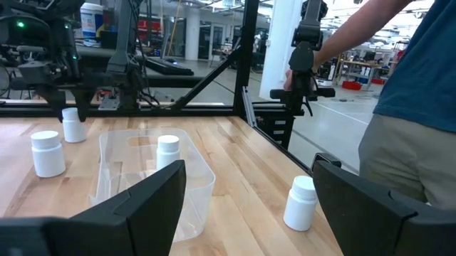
For the jaws to reach the bottle cap at [303, 188], they need to travel 7.8 centimeters right, 10.5 centimeters down and 14.1 centimeters forward.
